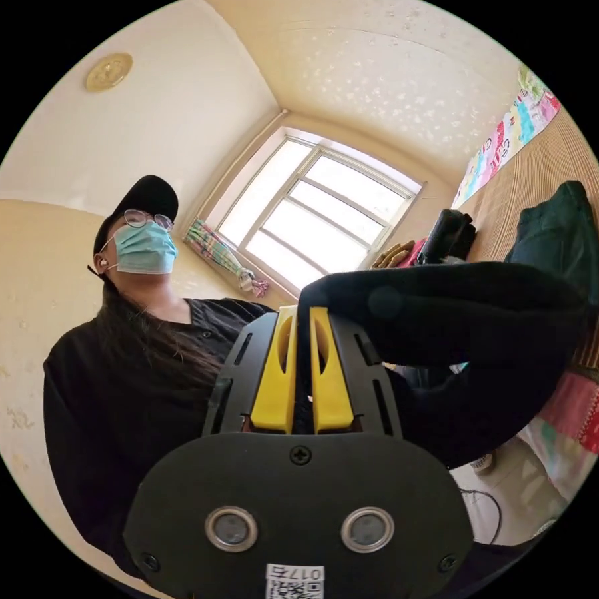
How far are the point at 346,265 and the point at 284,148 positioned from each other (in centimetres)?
185.6

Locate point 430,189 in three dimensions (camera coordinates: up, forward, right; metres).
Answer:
(1.125, 1.431, 1.296)

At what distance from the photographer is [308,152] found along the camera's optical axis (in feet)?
6.616

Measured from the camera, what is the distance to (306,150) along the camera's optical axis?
79.63 inches

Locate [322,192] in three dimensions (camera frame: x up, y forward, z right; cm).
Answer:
(124.3, 198.7, 26.7)

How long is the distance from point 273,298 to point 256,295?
0.187 meters

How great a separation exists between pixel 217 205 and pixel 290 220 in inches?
40.12

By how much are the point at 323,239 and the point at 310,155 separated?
1.167m

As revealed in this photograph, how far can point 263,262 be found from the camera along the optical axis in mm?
2141

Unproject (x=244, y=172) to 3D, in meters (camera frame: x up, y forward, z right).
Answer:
(1.671, 2.090, -0.711)

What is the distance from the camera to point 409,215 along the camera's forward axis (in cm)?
152.7

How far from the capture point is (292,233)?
2.087 meters

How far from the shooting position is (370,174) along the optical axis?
1.789m

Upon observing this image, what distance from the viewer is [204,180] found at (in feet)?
6.476

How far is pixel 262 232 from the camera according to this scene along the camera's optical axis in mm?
2187

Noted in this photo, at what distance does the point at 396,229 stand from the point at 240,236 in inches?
72.48

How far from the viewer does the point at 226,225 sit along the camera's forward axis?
236.8 centimetres

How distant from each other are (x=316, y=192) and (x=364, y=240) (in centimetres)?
80.8
